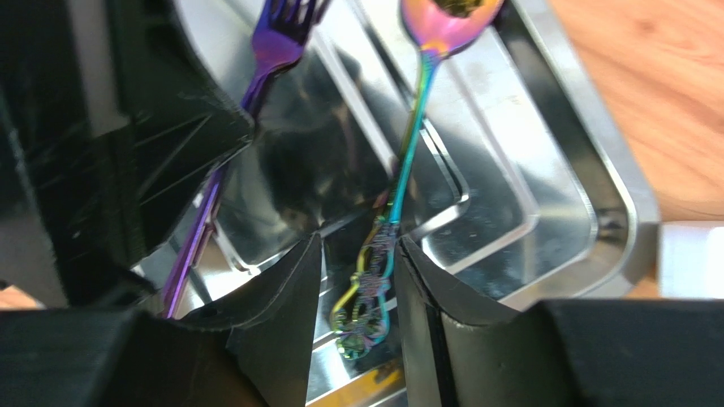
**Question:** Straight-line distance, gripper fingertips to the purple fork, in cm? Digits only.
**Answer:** 9.6

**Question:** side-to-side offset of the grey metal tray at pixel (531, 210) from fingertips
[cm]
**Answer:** right: 7.8

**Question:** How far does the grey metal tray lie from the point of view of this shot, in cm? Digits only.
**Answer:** 16.1

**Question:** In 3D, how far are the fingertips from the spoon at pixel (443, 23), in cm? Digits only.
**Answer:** 9.5

